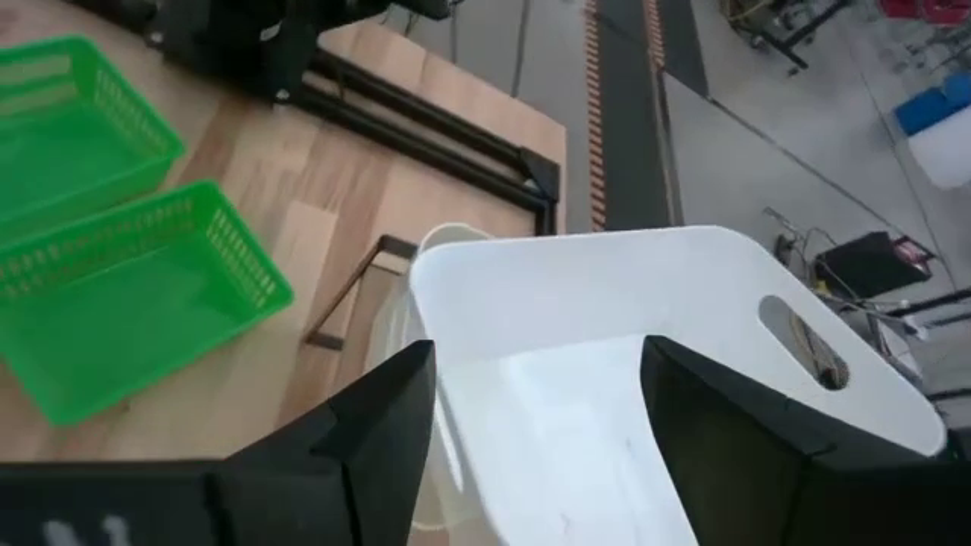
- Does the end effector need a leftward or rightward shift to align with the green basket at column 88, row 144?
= left
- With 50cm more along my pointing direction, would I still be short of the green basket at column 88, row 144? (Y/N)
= N
